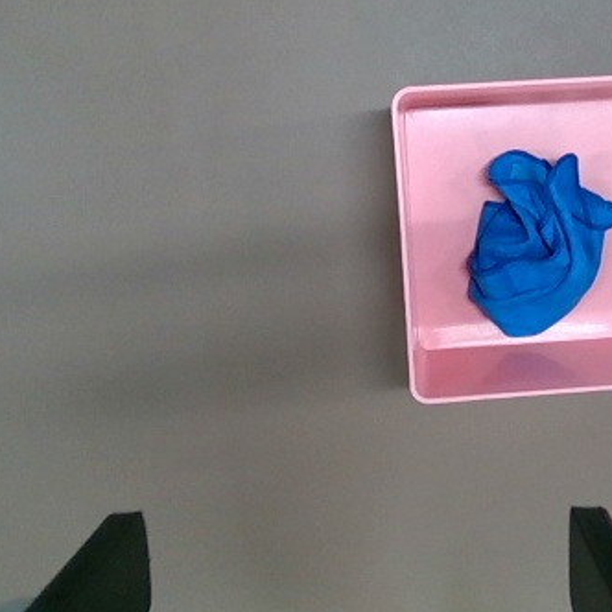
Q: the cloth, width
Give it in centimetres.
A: 10.9 cm
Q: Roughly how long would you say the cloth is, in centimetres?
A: 16.1 cm
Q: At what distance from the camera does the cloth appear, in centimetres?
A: 59.8 cm
